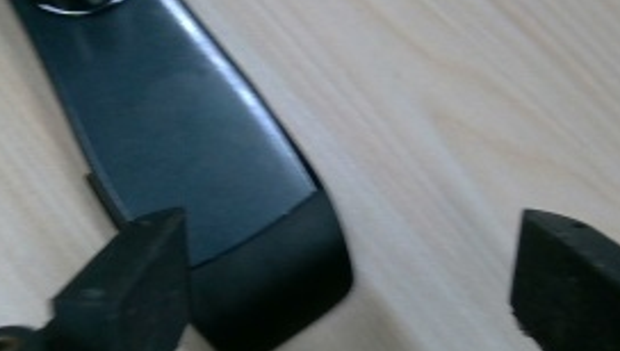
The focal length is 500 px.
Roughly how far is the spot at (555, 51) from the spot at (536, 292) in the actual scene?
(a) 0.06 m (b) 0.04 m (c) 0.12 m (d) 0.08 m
c
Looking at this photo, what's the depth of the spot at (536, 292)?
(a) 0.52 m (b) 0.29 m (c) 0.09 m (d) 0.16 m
c
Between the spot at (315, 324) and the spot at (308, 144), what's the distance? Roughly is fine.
0.05 m.
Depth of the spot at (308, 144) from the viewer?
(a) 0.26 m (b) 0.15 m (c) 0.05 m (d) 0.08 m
b
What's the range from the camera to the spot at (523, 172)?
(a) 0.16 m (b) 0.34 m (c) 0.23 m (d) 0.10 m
a
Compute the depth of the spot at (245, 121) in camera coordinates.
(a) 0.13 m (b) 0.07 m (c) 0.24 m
a
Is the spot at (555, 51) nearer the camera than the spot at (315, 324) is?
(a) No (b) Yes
a
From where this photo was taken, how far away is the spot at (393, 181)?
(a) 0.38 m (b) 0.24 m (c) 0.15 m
c
